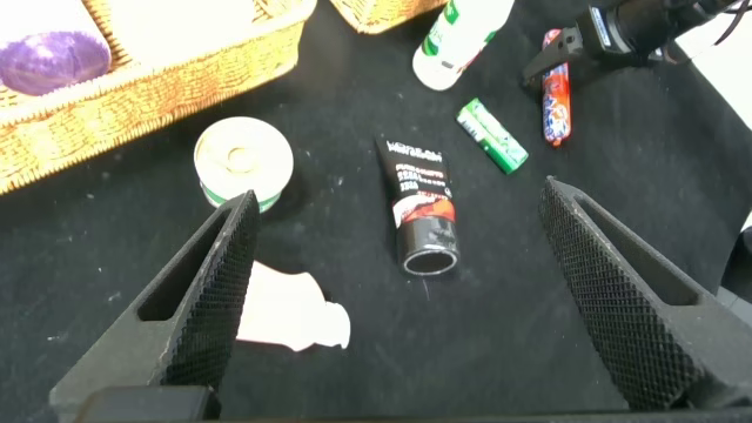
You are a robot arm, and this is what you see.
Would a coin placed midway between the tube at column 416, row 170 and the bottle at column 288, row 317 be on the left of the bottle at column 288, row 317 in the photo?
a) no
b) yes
a
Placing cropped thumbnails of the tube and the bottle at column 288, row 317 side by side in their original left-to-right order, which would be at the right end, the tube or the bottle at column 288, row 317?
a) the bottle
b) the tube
b
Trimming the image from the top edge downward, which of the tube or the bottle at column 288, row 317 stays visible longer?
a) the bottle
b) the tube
a
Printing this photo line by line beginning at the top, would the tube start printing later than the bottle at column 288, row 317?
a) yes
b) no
b
